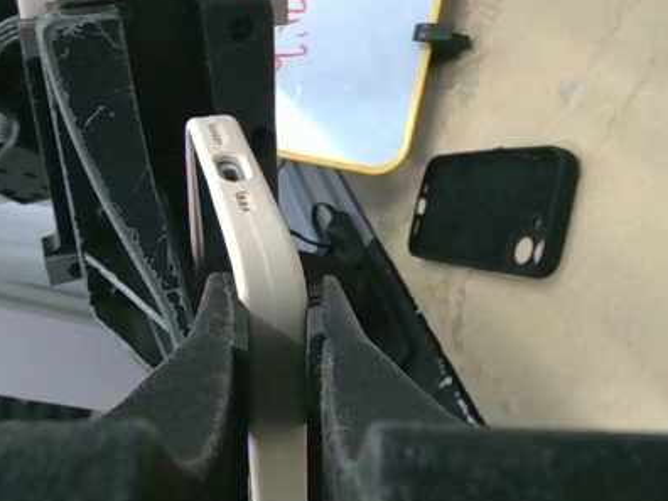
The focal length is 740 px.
Prompt: please estimate depth for point (x=584, y=0)
Roughly is fine.
Response: 435 millimetres.

Prompt: distance from camera to point (x=461, y=156)? Roughly is fine.
Response: 501 millimetres.

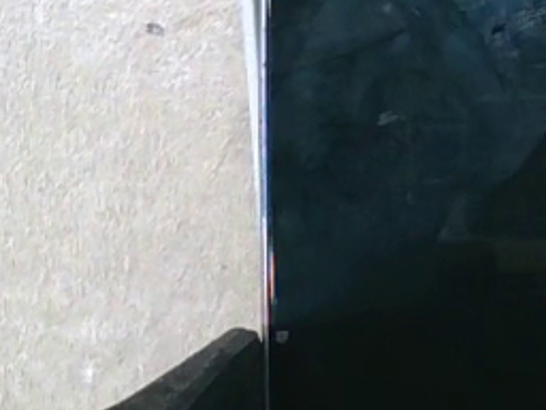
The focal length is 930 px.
Prompt: please estimate depth for point (x=359, y=20)
Roughly is fine.
Response: 142 millimetres.

Prompt: distance from camera to point (x=79, y=408)? Roughly is fine.
Response: 201 millimetres.

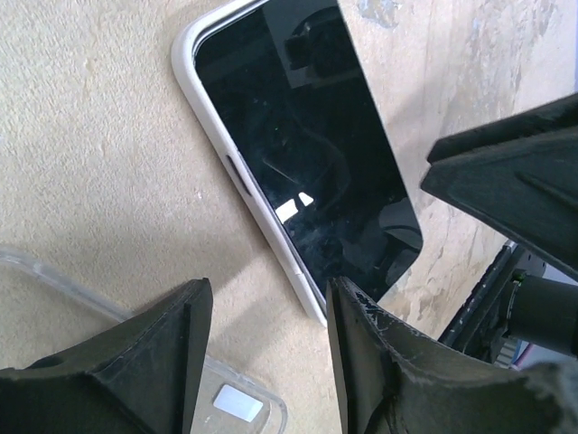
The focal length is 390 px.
Prompt: please estimate depth for the phone located at (x=308, y=172)
Roughly is fine.
Response: 164 millimetres.

Prompt: distance from camera to point (x=326, y=370)? Roughly is fine.
Response: 215 millimetres.

